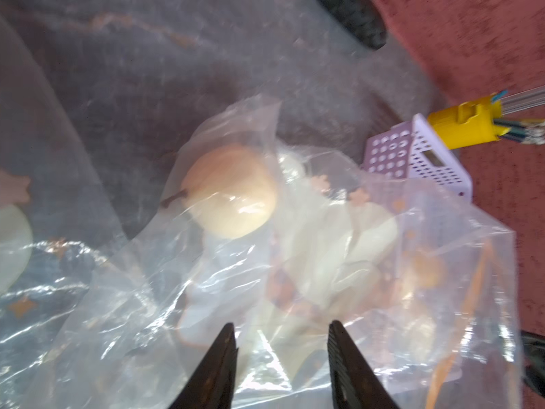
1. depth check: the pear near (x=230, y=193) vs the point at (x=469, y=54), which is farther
The point at (x=469, y=54)
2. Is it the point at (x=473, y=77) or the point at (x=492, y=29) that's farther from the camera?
The point at (x=473, y=77)
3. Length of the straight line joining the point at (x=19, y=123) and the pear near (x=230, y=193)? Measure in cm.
14.6 cm
